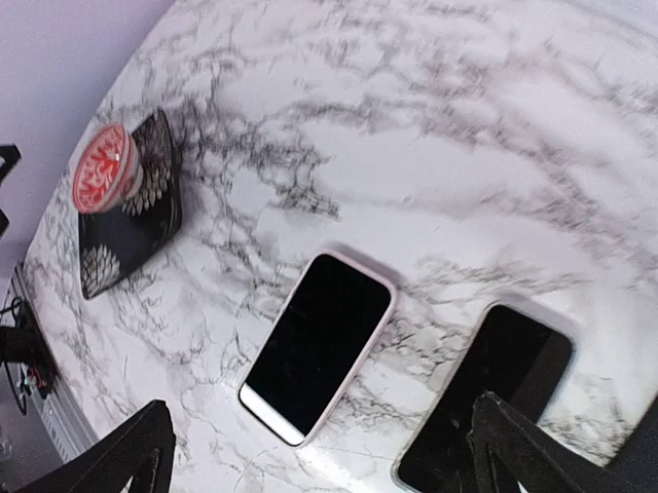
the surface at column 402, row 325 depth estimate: 248 millimetres
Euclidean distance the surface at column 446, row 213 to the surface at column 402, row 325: 90 millimetres
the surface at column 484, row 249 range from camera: 238 millimetres
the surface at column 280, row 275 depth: 297 millimetres
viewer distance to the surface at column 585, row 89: 227 millimetres
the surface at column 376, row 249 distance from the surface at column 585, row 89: 236 millimetres
